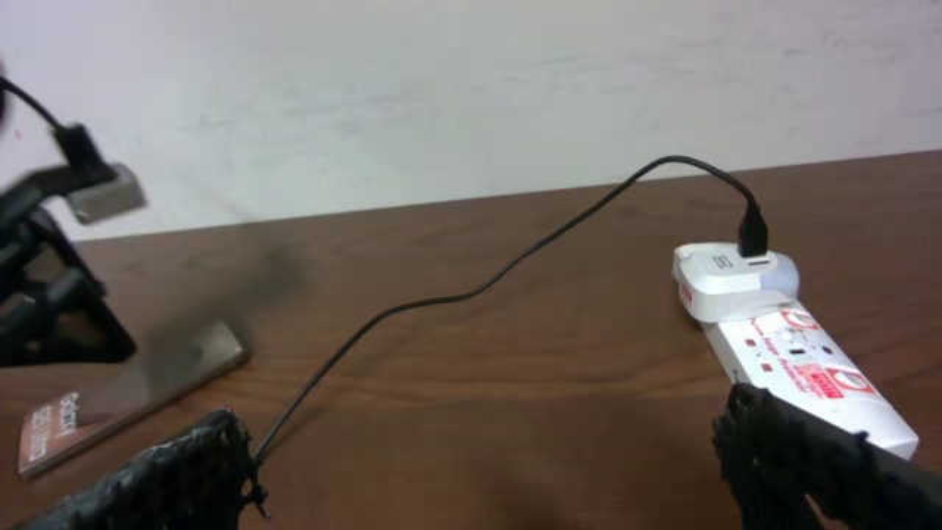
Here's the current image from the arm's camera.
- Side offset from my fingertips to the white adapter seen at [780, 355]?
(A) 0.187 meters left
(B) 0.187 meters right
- B
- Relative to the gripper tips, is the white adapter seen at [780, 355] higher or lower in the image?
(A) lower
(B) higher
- B
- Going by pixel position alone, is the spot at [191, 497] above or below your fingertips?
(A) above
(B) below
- B
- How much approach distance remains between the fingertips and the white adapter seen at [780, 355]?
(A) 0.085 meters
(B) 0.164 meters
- B
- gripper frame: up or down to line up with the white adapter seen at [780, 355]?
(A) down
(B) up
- A
